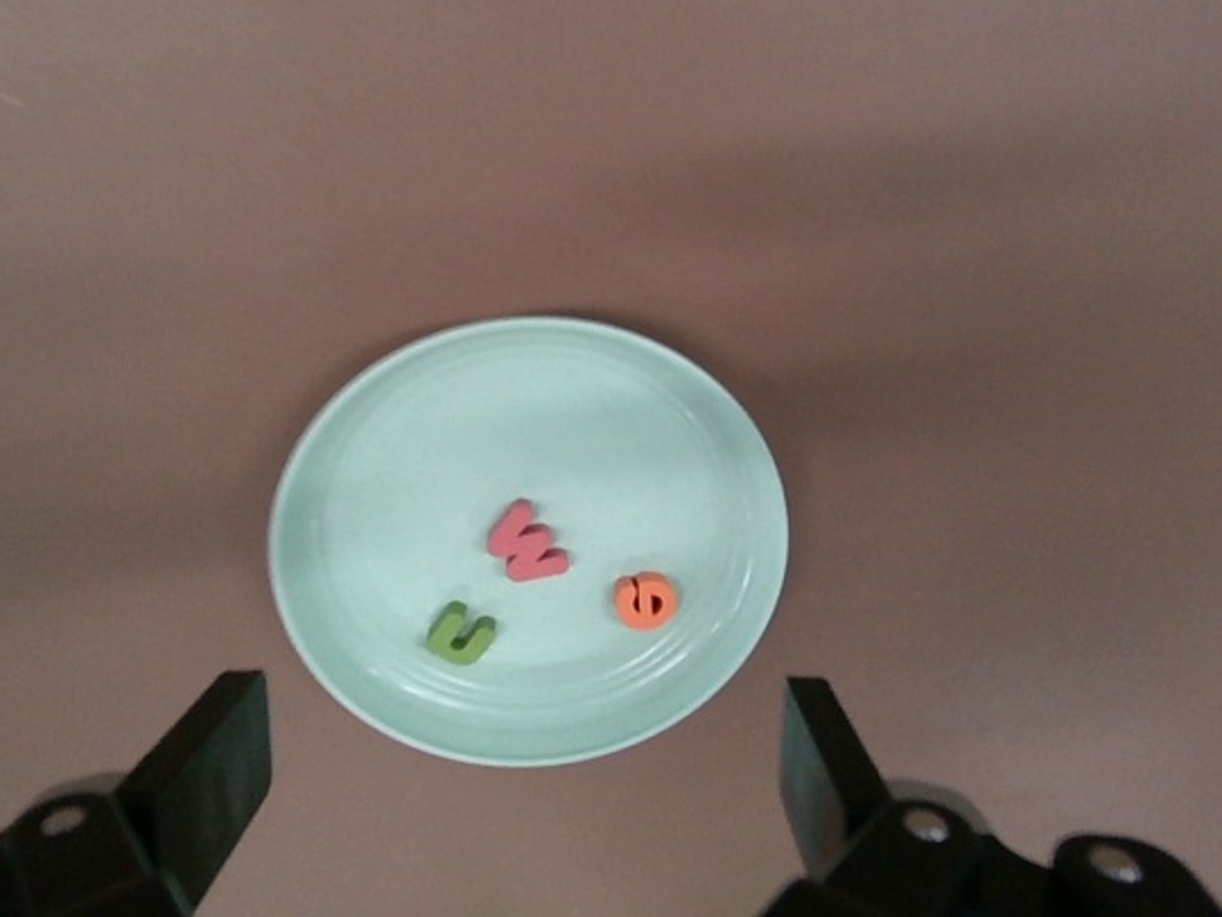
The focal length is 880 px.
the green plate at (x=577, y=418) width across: 19.7 centimetres.
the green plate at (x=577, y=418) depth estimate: 34.1 centimetres.
